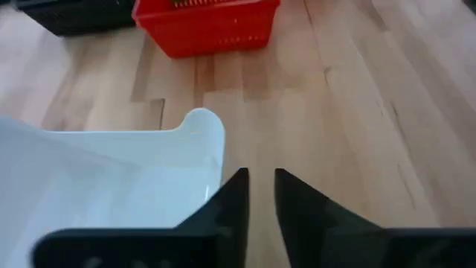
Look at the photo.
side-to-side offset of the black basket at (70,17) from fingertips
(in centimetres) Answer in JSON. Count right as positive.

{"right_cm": -24.3}

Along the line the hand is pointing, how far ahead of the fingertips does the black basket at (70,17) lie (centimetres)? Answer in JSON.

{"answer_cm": 26.3}

